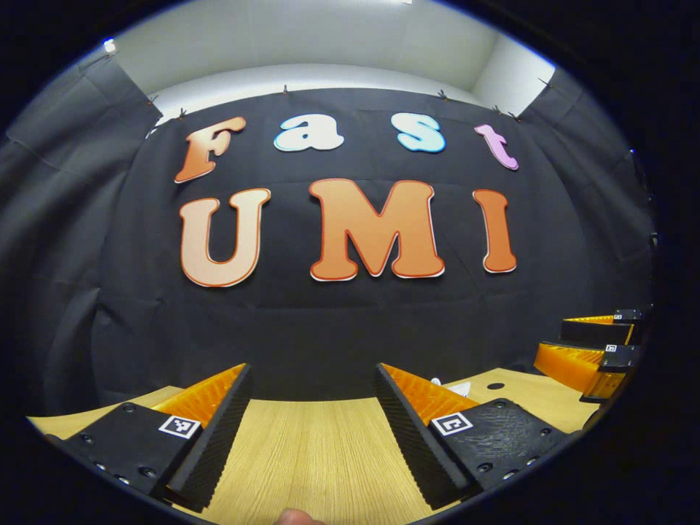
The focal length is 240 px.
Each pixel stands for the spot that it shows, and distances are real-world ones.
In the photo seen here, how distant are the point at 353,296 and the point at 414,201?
33.6 cm

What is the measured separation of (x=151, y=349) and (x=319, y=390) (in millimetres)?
513

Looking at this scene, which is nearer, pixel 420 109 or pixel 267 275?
pixel 267 275

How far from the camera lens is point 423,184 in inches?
24.87

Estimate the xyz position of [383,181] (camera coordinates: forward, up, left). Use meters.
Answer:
(0.622, 0.256, -0.101)

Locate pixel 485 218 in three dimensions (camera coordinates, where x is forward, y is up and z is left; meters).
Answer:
(0.634, 0.155, -0.435)

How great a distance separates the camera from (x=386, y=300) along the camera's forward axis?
0.548 m

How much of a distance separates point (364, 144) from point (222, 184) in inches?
18.47

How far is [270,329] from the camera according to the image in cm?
50.7

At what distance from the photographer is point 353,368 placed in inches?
20.04

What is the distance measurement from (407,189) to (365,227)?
0.629ft

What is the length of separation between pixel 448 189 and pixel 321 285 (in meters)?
0.497

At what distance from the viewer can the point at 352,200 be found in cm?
59.6

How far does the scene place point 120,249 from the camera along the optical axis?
19.26 inches

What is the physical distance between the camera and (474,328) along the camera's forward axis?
0.558 metres

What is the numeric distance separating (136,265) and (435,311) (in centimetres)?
88.9

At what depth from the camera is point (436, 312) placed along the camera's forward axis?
21.83 inches

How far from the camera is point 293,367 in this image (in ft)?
1.618

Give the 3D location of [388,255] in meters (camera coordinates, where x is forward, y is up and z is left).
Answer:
(0.565, 0.019, -0.094)
